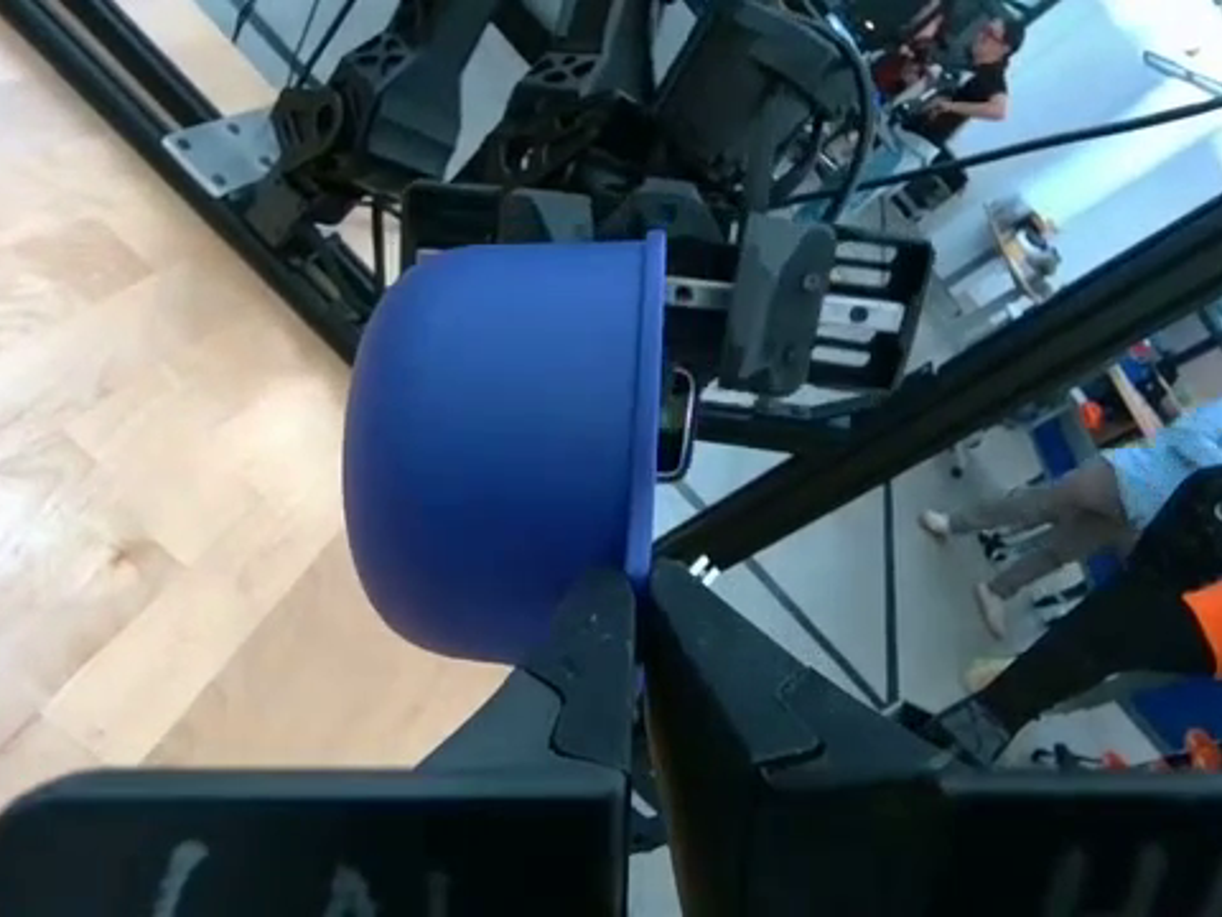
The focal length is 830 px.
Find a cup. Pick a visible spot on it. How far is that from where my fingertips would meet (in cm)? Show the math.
Where the fingertips would meet: at (628, 610), depth: about 11.0 cm
Cup: at (497, 434), depth: about 11.1 cm
Ahead = object depth - fingertip depth = 11.1 - 11.0 = 0.1 cm
Right of the fingertips: about -1.7 cm
Down from the fingertips: about -2.3 cm
Total distance = sqrt(ahead^2 + right^2 + down^2) = sqrt(0.1^2 + (-1.7)^2 + (-2.3)^2) = 2.9 cm
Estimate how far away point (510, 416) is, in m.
0.111
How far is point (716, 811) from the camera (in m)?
0.067
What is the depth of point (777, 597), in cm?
268.9
